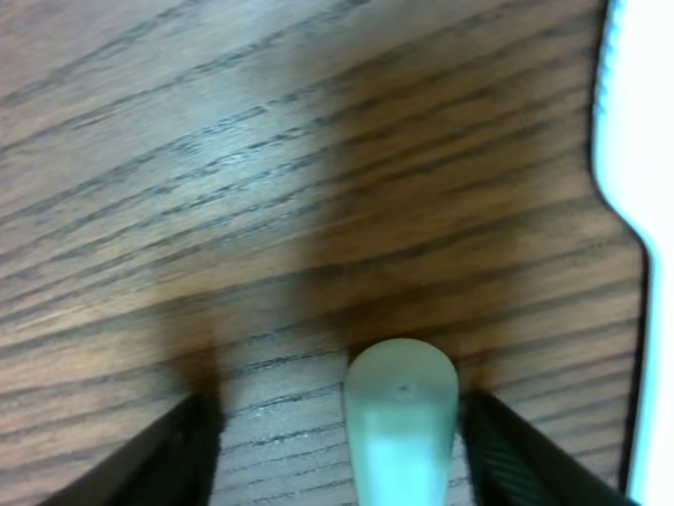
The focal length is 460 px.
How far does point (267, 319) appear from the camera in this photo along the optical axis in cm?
8.9

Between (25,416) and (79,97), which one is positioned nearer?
(79,97)

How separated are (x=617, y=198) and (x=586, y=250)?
11 millimetres

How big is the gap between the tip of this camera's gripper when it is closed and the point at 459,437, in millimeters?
29

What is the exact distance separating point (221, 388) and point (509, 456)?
0.184 feet

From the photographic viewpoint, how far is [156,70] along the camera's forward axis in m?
0.074

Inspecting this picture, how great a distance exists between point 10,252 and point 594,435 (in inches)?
4.91

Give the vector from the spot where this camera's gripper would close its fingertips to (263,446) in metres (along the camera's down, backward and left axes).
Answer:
(0.008, -0.004, 0.015)

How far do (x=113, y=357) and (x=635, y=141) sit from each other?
105mm

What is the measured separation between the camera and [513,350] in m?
0.092

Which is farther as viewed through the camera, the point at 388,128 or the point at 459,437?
the point at 459,437

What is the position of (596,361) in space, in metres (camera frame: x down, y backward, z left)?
(0.022, -0.093, -0.053)

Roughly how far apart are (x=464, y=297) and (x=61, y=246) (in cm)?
7.6

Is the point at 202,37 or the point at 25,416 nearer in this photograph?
the point at 202,37

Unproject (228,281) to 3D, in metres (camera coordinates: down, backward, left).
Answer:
(0.005, -0.086, 0.021)

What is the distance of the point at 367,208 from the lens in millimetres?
82

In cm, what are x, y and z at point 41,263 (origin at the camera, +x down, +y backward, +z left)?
(0.2, -8.5, 5.6)

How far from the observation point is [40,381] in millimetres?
94

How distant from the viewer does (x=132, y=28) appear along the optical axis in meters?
0.072

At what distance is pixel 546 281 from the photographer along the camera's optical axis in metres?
0.087

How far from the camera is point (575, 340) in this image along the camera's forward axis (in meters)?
0.091

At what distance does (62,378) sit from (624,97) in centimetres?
11.7

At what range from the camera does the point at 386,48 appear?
7.3 centimetres

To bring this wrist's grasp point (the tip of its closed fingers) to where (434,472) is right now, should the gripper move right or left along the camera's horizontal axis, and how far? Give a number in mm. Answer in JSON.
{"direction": "right", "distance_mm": 19}
